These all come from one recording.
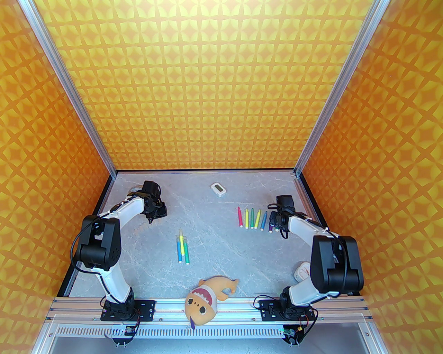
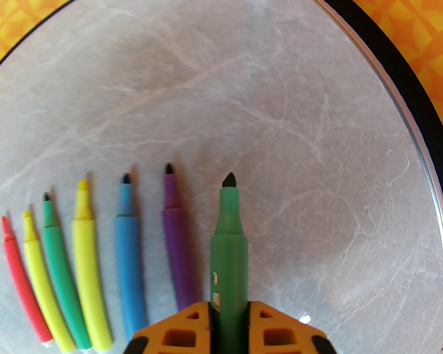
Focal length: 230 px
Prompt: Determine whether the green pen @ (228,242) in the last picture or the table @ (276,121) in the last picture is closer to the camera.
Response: The green pen

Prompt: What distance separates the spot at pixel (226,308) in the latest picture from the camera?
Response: 7.6 centimetres

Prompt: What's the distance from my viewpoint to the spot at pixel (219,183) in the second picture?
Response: 13.7 centimetres

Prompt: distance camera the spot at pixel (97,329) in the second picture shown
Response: 11.4 centimetres

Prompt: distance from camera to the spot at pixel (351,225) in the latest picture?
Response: 13.3 centimetres

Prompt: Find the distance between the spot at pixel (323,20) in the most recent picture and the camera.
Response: 15.3 centimetres

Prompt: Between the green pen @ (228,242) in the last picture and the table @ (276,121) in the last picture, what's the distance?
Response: 9.1 centimetres

